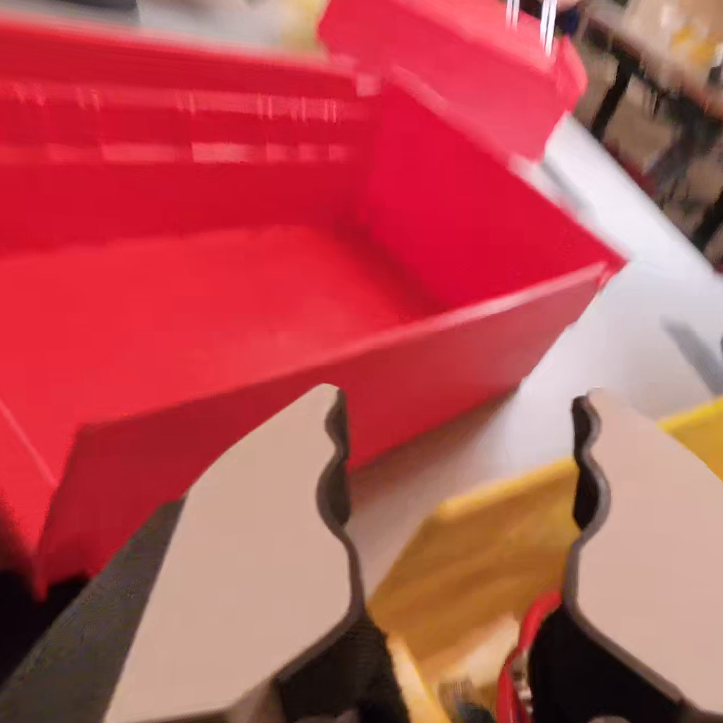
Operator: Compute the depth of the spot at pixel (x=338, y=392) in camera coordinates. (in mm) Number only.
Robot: 123
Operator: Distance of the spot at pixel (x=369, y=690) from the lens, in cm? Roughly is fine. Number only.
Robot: 16
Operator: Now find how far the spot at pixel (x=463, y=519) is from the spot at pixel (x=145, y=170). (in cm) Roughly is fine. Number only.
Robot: 27
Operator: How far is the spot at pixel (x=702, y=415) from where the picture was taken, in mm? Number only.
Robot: 211
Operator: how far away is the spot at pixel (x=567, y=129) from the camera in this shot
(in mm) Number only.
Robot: 907
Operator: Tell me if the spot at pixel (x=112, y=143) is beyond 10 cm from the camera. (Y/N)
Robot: Y
